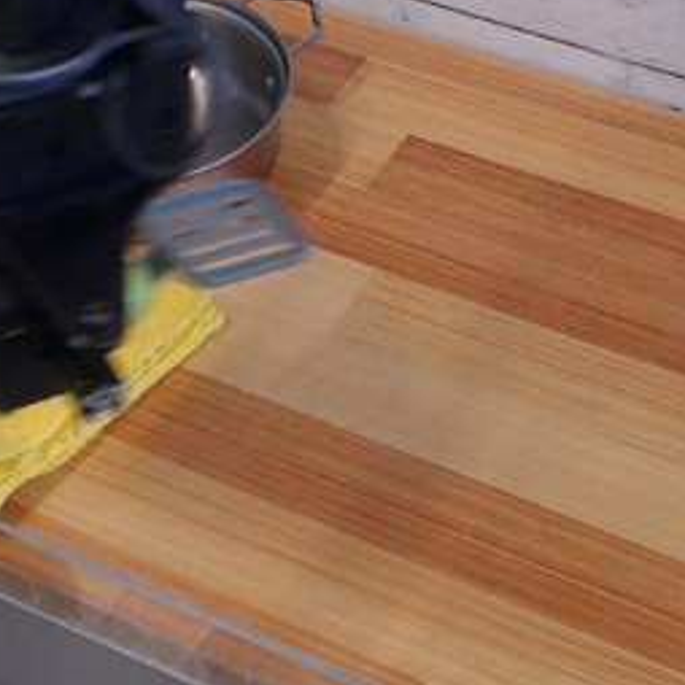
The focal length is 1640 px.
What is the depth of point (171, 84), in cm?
33.7
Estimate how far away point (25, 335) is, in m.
0.35
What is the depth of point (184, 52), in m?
0.33
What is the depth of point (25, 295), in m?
0.35
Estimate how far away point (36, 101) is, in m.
0.32
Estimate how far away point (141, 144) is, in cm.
34.6
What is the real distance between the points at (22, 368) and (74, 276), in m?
0.04
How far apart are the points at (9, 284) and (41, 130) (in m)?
0.04
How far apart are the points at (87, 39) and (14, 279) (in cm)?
6.2
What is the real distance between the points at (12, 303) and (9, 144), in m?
0.04
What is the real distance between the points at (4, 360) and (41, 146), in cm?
5.3
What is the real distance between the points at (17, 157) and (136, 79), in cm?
2.9
